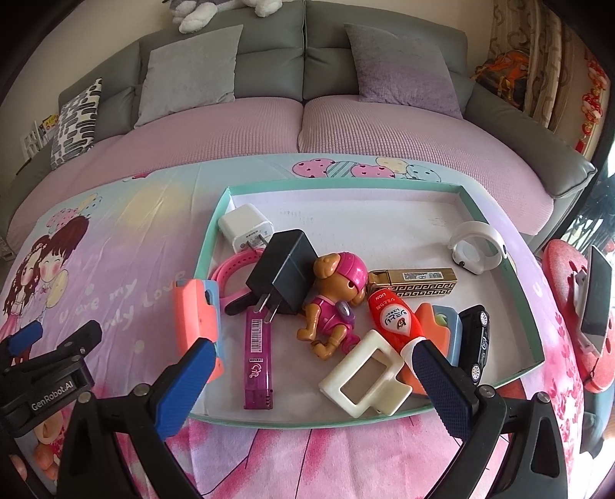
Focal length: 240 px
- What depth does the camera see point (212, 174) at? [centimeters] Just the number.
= 31.6
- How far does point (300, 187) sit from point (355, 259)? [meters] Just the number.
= 0.125
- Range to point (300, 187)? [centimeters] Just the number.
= 25.0
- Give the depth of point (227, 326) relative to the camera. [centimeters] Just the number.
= 18.0
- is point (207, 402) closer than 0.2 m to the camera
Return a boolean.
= true
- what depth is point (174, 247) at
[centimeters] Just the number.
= 23.3
